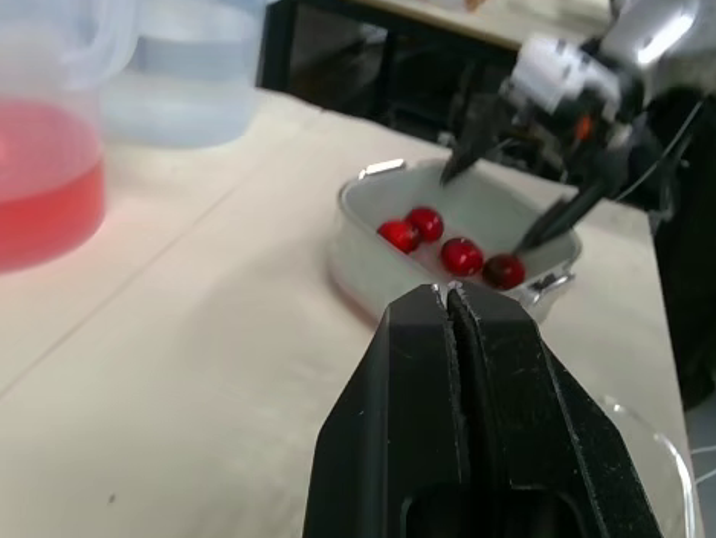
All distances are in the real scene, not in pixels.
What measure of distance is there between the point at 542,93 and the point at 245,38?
0.33 m

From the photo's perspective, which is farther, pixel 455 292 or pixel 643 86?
pixel 643 86

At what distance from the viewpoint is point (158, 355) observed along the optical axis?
372mm

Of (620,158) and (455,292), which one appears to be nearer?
(455,292)

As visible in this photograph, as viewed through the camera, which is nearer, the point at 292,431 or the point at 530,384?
the point at 530,384

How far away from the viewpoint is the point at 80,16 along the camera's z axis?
0.34 m

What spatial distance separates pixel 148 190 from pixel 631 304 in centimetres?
42.2

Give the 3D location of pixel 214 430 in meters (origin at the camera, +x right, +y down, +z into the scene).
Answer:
(-0.078, 0.088, 0.333)

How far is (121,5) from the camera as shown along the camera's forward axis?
13.24 inches

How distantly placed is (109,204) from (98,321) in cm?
13.9

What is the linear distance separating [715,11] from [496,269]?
216 mm

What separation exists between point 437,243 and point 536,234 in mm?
89

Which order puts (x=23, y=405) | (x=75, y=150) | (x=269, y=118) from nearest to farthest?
1. (x=23, y=405)
2. (x=75, y=150)
3. (x=269, y=118)

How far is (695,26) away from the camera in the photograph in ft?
1.19

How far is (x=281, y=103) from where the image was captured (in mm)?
711

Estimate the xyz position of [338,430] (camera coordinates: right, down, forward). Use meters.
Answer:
(-0.002, 0.018, 0.067)

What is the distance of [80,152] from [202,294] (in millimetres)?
125

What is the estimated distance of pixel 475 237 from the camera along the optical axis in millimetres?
483

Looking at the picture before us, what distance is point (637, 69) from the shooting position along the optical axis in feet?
1.20

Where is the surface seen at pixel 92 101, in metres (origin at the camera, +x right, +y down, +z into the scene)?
(-0.173, -0.109, 0.397)

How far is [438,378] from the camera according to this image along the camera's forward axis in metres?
0.07

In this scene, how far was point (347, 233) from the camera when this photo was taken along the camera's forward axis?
39.3 centimetres

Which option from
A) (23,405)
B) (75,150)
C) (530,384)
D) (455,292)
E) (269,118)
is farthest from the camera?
(269,118)
